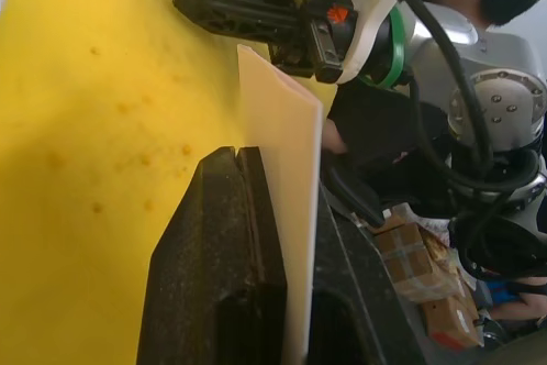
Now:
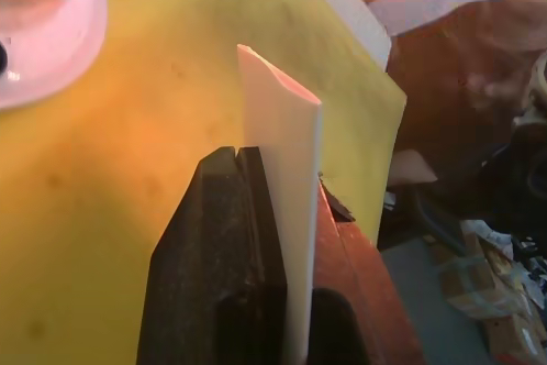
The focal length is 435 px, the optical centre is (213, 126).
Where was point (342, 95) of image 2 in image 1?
hidden
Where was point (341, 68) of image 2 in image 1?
hidden
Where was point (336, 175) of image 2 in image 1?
hidden
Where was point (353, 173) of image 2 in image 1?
hidden
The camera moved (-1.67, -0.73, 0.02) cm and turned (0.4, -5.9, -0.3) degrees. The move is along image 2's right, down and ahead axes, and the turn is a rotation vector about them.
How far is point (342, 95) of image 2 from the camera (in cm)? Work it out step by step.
In image 1: hidden, so can't triangulate
Depth ~ 28.5 cm
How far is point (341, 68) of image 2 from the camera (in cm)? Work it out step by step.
In image 1: hidden, so can't triangulate
Depth ~ 30.9 cm
